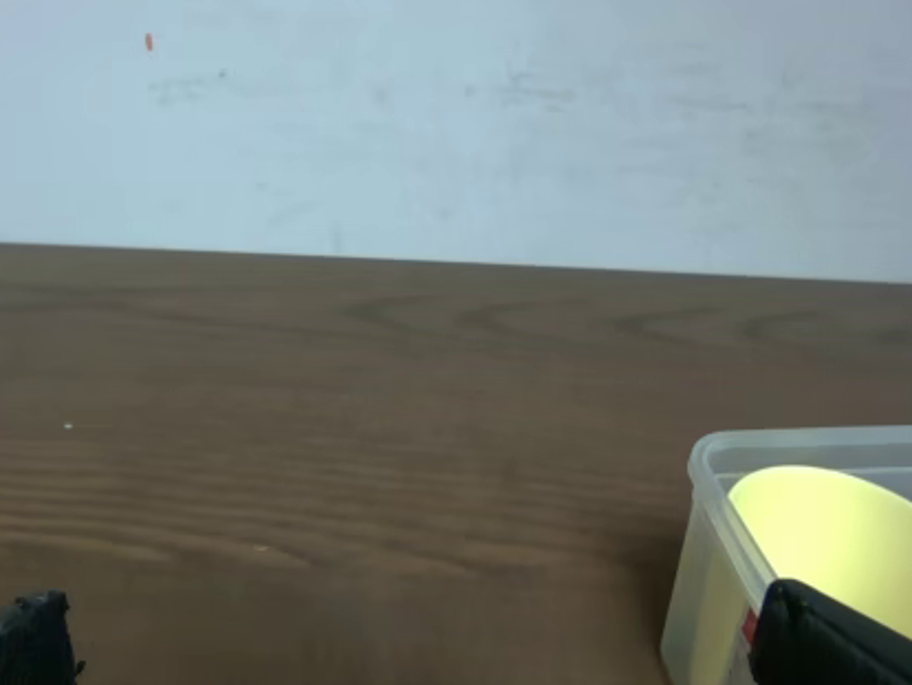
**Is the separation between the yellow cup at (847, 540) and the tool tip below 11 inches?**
Yes.

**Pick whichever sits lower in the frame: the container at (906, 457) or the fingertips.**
The fingertips.

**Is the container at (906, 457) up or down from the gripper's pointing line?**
Down.

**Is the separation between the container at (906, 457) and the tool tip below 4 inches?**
No.

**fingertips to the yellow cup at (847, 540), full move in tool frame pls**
Right by 6.1 inches; down by 3.5 inches; forward by 4.9 inches.

